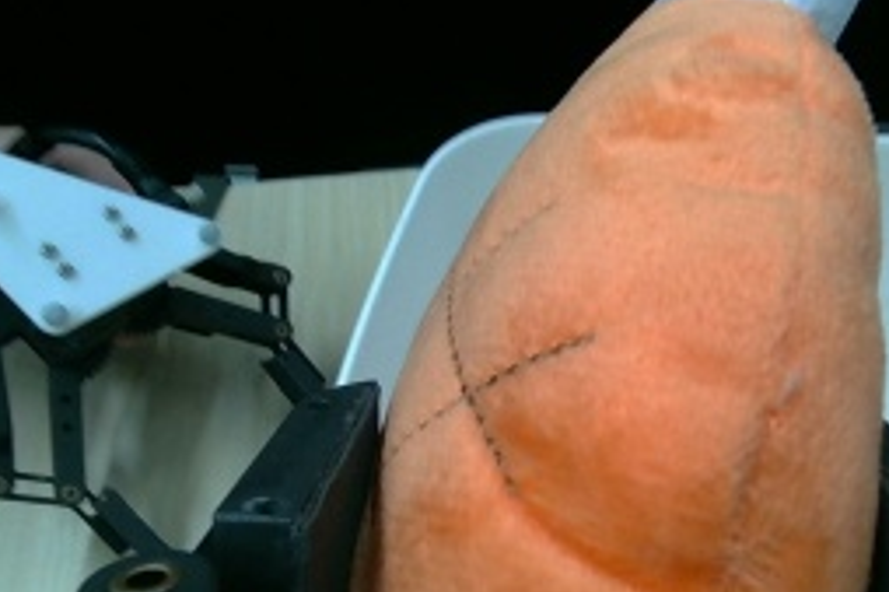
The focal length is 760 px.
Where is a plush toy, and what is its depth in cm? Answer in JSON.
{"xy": [635, 422], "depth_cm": 6.3}
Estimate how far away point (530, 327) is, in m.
0.071
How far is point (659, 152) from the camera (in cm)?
7.4
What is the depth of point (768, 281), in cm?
6.5
